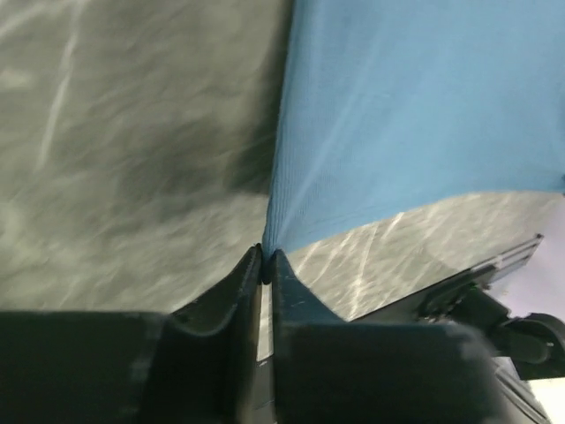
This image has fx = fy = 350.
- When you look at this picture and think about how far things are from the camera, which would you say is nearer, the surface at 474,87 or the surface at 289,292?
- The surface at 289,292.
- How far does the surface at 30,38 lie from the point of view of this shot in centimetres? Round it. Spell it out.
- Eleven centimetres.
- Distance between the surface at 372,213 and the surface at 457,234 please
In centimetres, please. Round it. Spell it out.
- Nineteen centimetres.
- depth of the surface at 80,77
In centimetres, please. Round it. Spell it out.
- Twelve centimetres.
- I'd like to know which is nearer the camera: the surface at 457,234 or the surface at 177,404.
- The surface at 177,404.
- How far does the surface at 372,213 lie from the point of view of this shot in centimetres? Round it. Spell it out.
- Twenty-seven centimetres.
